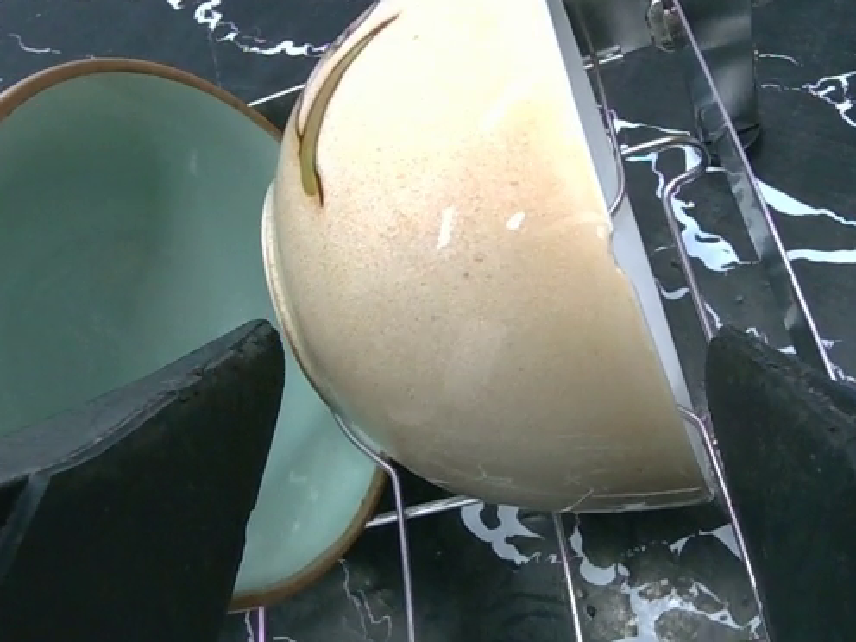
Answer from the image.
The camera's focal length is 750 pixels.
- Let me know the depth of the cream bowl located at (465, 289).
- 10 cm
